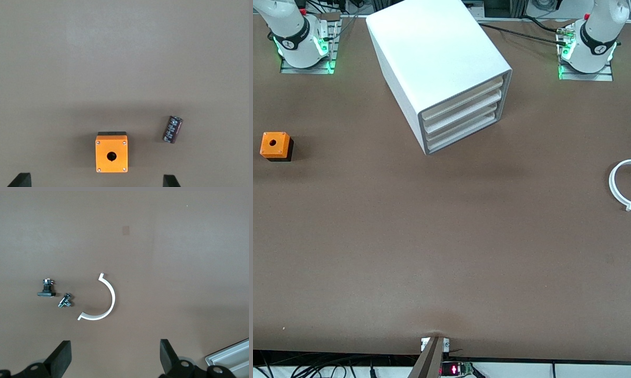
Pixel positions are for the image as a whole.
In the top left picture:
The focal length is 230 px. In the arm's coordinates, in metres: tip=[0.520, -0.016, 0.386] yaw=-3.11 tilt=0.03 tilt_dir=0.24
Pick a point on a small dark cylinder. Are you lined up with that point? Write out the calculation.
Small dark cylinder: pixel (172, 129)
Spot straight below the gripper: (112, 103)
Offset right in the picture ~ 0.141 m
Offset up in the picture ~ -0.057 m
Picture right, in the arm's axes = (cos(yaw), sin(yaw)) = (cos(-3.11), sin(-3.11)) = (-1.000, -0.032)
Picture up, in the arm's axes = (-sin(yaw), cos(yaw)) = (0.032, -1.000)
Move = offset right * picture right + offset up * picture up = 0.141 * (-1.000, -0.032) + (-0.057) * (0.032, -1.000) = (-0.143, 0.052) m
Goal = tip + move = (0.520, -0.016) + (-0.143, 0.052) = (0.377, 0.036) m
Length of the move = sqrt((-0.143)**2 + 0.052**2) = 0.152 m
Lined up (within 0.02 m)? 0.152 >= 0.02, so no
